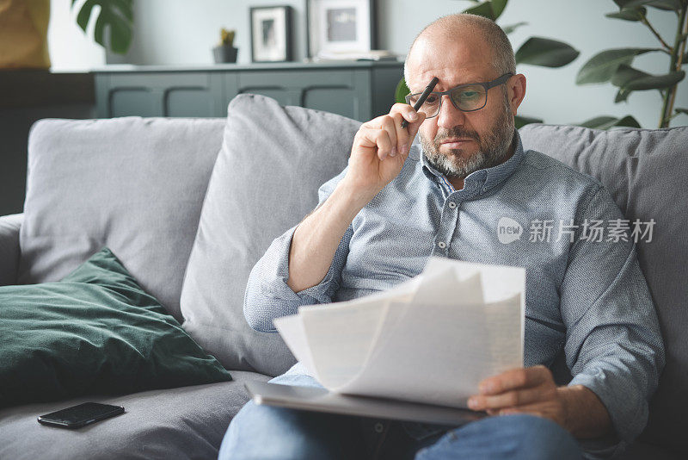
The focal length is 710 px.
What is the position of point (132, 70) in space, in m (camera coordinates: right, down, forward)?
(-0.93, -0.70, 3.12)

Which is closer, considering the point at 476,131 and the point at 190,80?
the point at 476,131

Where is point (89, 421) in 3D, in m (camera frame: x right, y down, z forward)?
(-0.42, 0.32, 1.18)

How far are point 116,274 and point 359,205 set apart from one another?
2.32 ft

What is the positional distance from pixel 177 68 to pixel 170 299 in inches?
64.3

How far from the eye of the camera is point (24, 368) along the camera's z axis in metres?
1.25

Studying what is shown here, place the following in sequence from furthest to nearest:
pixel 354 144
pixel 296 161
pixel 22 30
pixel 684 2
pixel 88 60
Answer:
pixel 88 60 > pixel 22 30 > pixel 684 2 > pixel 296 161 > pixel 354 144

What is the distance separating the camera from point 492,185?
1.30m

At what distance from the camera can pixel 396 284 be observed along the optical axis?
4.24ft

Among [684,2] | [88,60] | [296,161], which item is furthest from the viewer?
[88,60]

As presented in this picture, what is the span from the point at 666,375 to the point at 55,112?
295 centimetres

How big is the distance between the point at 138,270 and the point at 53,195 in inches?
13.4

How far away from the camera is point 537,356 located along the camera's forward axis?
1.23 meters

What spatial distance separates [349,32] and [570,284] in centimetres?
215

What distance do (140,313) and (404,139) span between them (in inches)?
27.3

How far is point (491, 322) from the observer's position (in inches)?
33.3

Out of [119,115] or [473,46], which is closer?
[473,46]

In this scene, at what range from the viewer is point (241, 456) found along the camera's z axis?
96cm

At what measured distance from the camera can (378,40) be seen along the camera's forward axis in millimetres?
3090

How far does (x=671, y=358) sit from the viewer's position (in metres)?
1.19

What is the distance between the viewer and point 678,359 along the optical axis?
46.5 inches

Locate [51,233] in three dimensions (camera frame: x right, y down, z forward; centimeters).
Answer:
(-74, 1, 179)

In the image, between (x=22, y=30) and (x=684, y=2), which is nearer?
(x=684, y=2)
